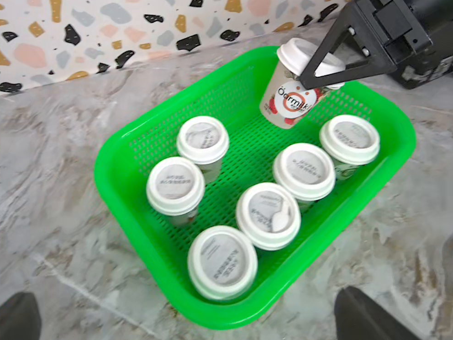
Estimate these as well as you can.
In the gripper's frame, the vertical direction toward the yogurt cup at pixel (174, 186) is down.
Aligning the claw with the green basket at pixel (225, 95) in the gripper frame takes 7 cm right and 9 cm down.
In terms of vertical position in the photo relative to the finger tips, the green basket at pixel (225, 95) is further up.
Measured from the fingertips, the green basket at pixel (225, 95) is 42 cm away.
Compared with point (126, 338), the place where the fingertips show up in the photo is higher.
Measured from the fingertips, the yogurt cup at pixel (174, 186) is 29 cm away.
